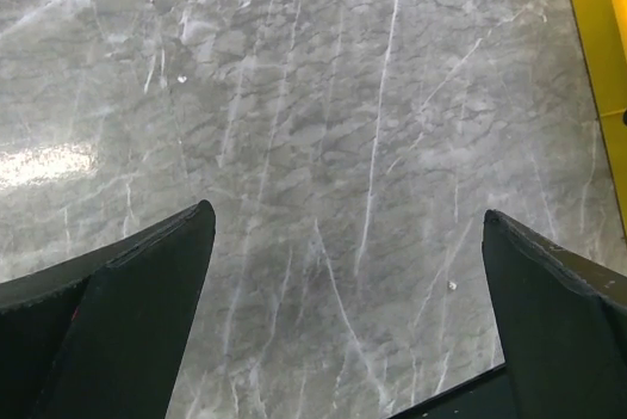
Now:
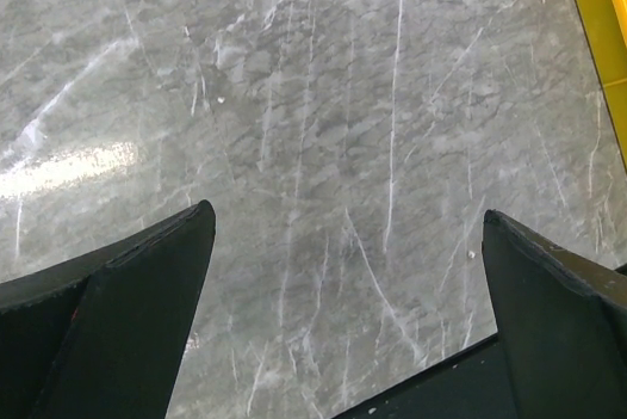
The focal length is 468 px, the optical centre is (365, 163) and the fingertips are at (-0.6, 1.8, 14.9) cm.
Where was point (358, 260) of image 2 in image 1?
[324, 282]
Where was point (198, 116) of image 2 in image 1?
[151, 95]
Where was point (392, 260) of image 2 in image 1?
[364, 285]
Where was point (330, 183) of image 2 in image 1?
[300, 189]
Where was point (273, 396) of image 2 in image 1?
out of view
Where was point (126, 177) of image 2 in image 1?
[53, 156]
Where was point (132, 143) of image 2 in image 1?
[66, 117]
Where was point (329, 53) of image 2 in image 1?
[313, 43]
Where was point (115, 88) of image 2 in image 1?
[52, 50]
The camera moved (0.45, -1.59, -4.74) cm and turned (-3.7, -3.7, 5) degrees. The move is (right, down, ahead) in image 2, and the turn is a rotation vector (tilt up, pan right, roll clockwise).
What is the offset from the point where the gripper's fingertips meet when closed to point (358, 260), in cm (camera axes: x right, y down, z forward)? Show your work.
Match in image 1: (324, 282)
Lens distortion: small
Without the rotation = (324, 282) rotated by (3.7, 3.7, -5) degrees = (364, 252)
Parallax in y = 252 − 260 = -8 px, too small to triangulate
Depth by eye ≈ 37.1 cm
Right of the camera = (x − centre x) × depth ÷ focal length = (358 − 365) × 37.1 ÷ 468 = -0.6 cm
Down from the camera = (y − centre y) × depth ÷ focal length = (260 − 163) × 37.1 ÷ 468 = 7.7 cm
From the fingertips = (right, down, depth) − fingertips = (-0.6, 7.7, 37.1) − (-0.6, 1.8, 14.9) = (0.0, 5.9, 22.2) cm
Between the fingers? no
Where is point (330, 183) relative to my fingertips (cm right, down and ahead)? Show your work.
Match in image 1: (300, 189)
Lens distortion: small
Without the rotation = (300, 189) rotated by (3.7, 3.7, -5) degrees = (332, 163)
Parallax in y = 163 − 183 = -20 px
Pixels from centre = 163 − 163 = 0 px
Depth = (focal length × move down − pixels from centre × move ahead) ÷ parallax = (468 × (-1.59) − 0 × (-4.74)) ÷ (-20) = (-744.12 − 0) ÷ (-20) = -744.12 ÷ (-20) = 37.2 cm
Right of the camera = (x − centre x) × depth ÷ focal length = (330 − 365) × 37.2 ÷ 468 = -2.8 cm
Down from the camera = (y − centre y) × depth ÷ focal length = (183 − 163) × 37.2 ÷ 468 = 1.6 cm
From the fingertips = (right, down, depth) − fingertips = (-2.8, 1.6, 37.2) − (-0.6, 1.8, 14.9) = (-2.2, -0.2, 22.3) cm
Between the fingers? no
